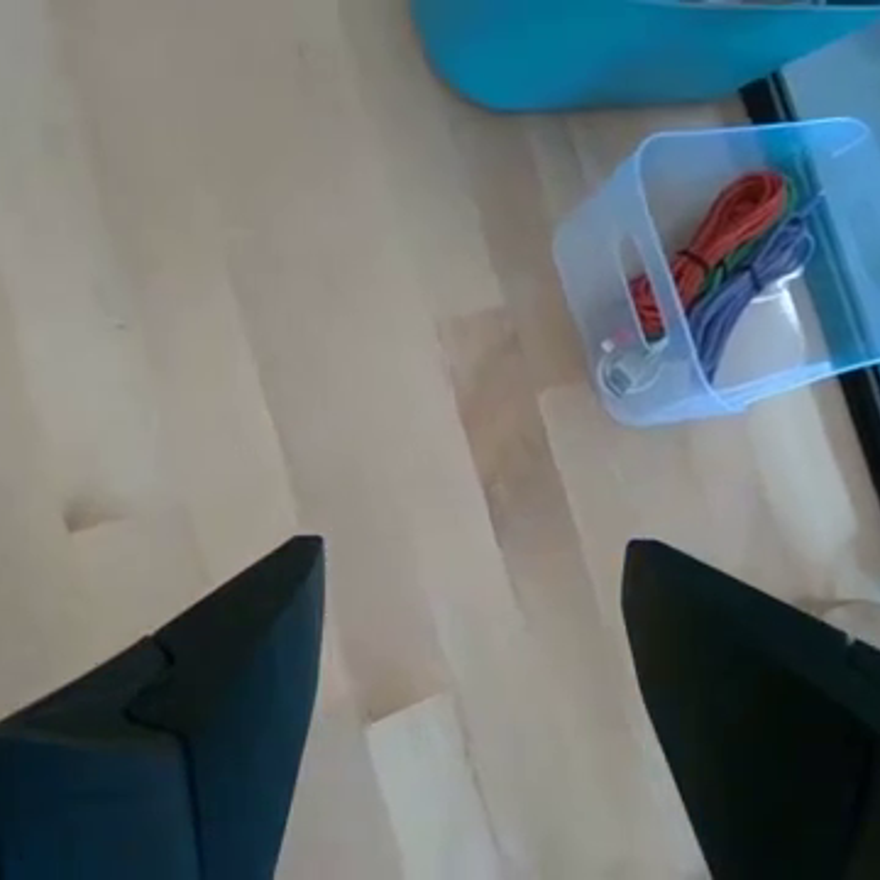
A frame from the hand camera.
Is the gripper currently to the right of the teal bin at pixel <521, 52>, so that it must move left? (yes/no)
no
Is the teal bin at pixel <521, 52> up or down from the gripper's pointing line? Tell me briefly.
Move the gripper up.
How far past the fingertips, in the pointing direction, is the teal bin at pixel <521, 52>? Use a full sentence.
To be level with the teal bin at pixel <521, 52>, the gripper must still advance 32.5 centimetres.
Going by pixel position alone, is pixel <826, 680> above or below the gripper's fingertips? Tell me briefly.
Pixel <826, 680> appears below the gripper's fingertips in the image.
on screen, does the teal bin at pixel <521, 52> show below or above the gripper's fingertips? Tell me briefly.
In the image, the teal bin at pixel <521, 52> is above the gripper's fingertips.
